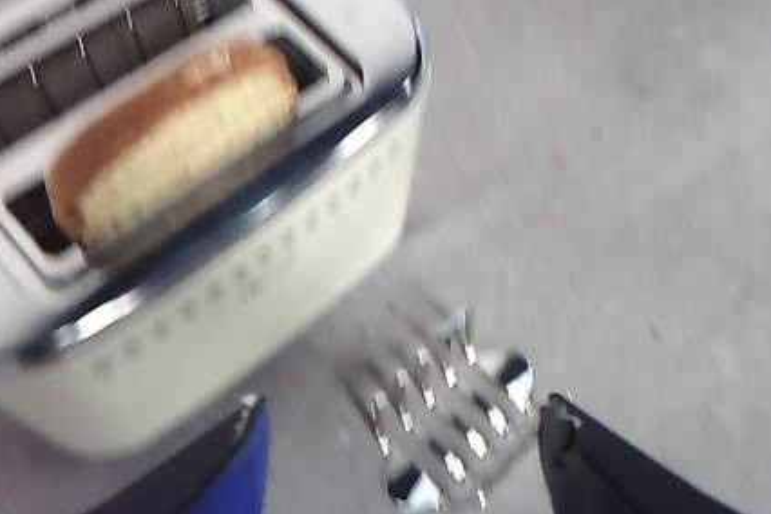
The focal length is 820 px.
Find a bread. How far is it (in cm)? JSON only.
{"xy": [171, 142], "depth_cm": 30.8}
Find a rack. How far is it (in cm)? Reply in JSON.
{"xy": [444, 404], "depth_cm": 49.1}
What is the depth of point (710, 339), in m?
0.519
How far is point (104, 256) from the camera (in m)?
0.322
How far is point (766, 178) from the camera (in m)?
0.571
